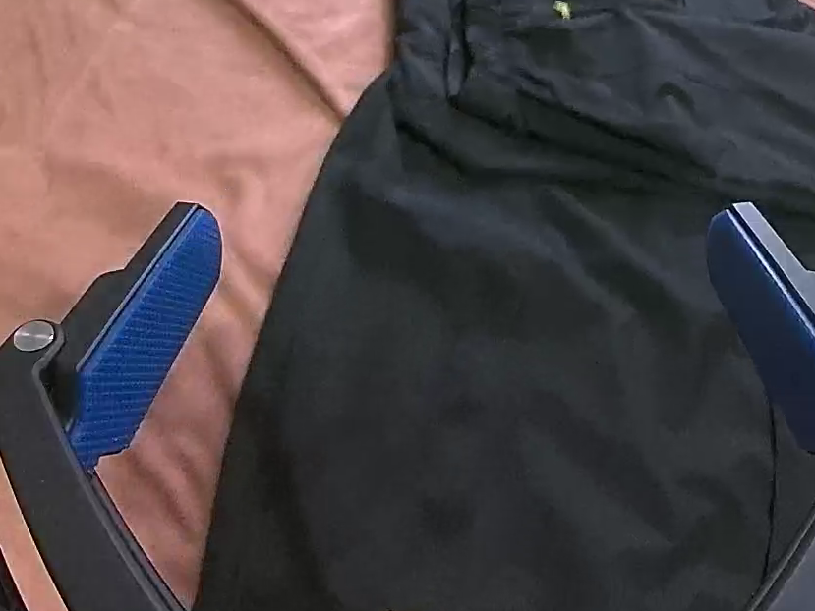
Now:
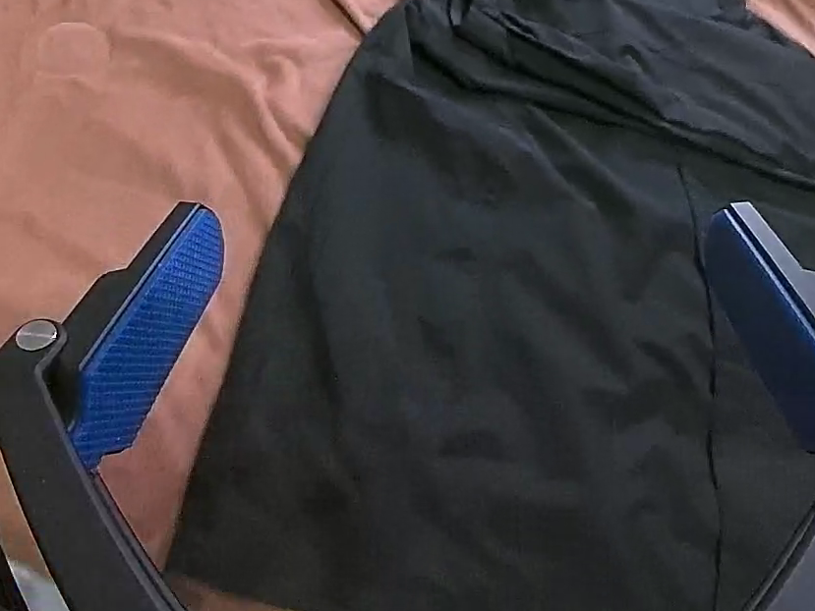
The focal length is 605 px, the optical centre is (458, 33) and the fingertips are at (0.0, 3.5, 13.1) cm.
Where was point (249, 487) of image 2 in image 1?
out of view
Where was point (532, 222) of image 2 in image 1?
[555, 349]
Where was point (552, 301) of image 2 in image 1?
[580, 449]
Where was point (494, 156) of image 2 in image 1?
[505, 270]
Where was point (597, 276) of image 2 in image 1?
[635, 405]
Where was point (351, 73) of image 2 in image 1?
[324, 180]
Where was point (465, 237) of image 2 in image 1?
[472, 389]
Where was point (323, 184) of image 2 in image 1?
[295, 334]
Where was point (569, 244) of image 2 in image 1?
[601, 369]
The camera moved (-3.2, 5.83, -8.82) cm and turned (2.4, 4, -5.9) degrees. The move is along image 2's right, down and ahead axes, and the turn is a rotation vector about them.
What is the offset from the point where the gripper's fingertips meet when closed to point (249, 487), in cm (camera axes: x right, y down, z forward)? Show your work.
Same point in image 1: out of view, so can't triangulate
Depth ≈ 18.6 cm
Right of the camera ≈ -8.6 cm
Down from the camera ≈ 18.6 cm
From the fingertips = (right, down, depth) - fingertips = (-8.6, 18.6, 18.6) - (0.0, 3.5, 13.1) = (-8.6, 15.1, 5.5) cm
Between the fingers? no
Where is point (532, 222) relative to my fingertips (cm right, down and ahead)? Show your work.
Same point in image 1: (555, 349)
Lens distortion: too large to triangulate
Depth ≈ 34.9 cm
Right of the camera ≈ 4.4 cm
Down from the camera ≈ 11.3 cm
From the fingertips = (right, down, depth) - fingertips = (4.4, 11.3, 34.9) - (0.0, 3.5, 13.1) = (4.4, 7.8, 21.8) cm
Between the fingers? no
